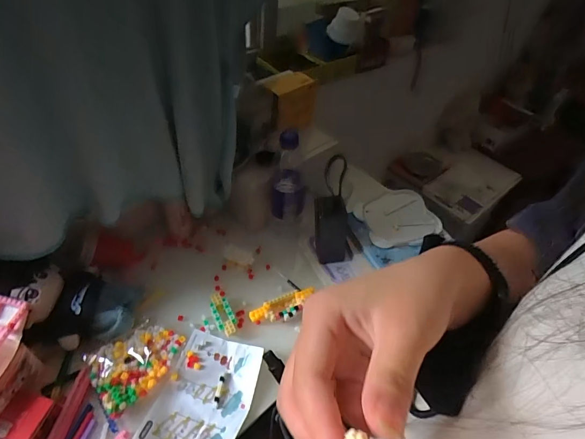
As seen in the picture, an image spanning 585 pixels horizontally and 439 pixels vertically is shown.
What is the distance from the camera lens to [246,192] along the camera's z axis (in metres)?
0.666

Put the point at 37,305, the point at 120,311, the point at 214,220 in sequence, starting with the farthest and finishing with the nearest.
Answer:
the point at 214,220 → the point at 120,311 → the point at 37,305

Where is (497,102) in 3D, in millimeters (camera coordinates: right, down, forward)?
(894, -510, 1571)

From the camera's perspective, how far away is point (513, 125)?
1.597 metres

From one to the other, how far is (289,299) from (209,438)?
0.228 meters

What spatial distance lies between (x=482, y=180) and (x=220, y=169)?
1.170 metres

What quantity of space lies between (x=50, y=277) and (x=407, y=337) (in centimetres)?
52.5

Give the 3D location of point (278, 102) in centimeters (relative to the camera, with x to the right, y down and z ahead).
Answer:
(-2.7, -22.4, 68.8)

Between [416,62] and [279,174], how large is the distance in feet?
2.415

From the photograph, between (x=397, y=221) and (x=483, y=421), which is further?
(x=397, y=221)

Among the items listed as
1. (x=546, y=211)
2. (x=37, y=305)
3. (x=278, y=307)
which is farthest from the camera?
(x=278, y=307)

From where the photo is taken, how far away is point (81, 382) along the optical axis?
0.482m

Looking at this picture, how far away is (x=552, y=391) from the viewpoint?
15.8 cm

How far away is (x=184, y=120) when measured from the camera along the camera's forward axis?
1.893 ft

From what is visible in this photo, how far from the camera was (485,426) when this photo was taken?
18.9 cm

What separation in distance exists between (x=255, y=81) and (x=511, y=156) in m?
1.368

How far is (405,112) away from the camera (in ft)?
4.339

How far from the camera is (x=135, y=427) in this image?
465 mm

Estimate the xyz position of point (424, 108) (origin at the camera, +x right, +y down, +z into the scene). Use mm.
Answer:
(495, -416, 1351)

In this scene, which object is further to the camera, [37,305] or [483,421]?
[37,305]

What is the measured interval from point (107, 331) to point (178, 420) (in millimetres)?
161

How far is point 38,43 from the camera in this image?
0.421 metres

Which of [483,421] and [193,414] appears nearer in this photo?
[483,421]
